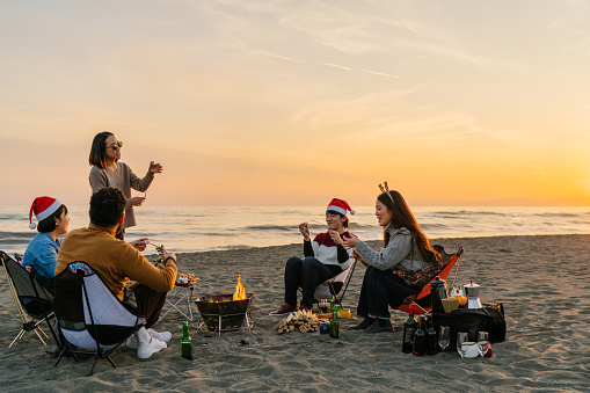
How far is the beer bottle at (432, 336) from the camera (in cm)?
349.4
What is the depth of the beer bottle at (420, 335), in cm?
348.0
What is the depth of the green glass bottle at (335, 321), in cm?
400.0
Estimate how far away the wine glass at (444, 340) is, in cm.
350.0
